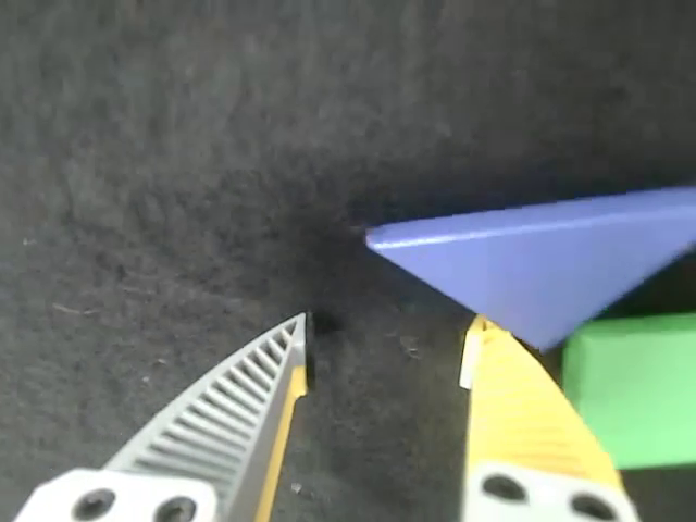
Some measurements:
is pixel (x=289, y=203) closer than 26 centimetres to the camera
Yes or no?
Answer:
yes
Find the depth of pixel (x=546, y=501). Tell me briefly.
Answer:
It's roughly 7.0 centimetres from the lens.
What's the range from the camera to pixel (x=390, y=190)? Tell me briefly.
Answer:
Looks like 12.6 centimetres.
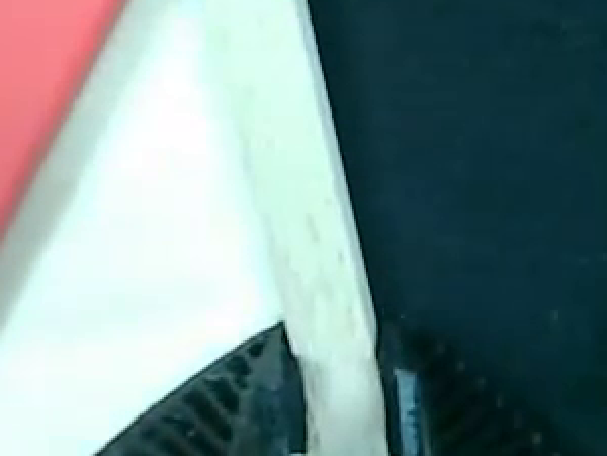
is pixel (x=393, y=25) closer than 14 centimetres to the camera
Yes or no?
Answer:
yes
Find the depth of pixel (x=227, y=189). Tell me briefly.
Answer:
It's roughly 11.2 centimetres from the lens.
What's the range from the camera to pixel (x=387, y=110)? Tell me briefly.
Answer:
Looks like 11.0 centimetres.
